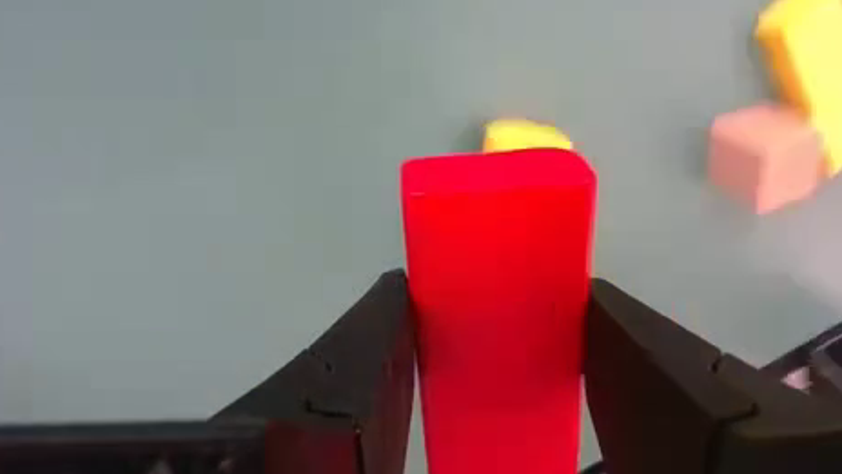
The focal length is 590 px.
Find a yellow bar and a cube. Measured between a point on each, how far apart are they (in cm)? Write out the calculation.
Yellow bar: at (808, 28), depth ≈ 22.5 cm
Cube: at (763, 140), depth ≈ 23.5 cm
Difference across the image ≈ 4.4 cm
Depth difference = 23.5 - 22.5 = 1.0 cm
Straight-line distance = sqrt(difference across the image^2 + depth difference^2) = sqrt(4.4^2 + 1.0^2) = 4.5 cm
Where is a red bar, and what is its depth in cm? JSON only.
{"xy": [498, 207], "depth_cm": 9.3}
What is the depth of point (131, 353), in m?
0.200
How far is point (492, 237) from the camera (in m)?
0.095
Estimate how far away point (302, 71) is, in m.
0.177
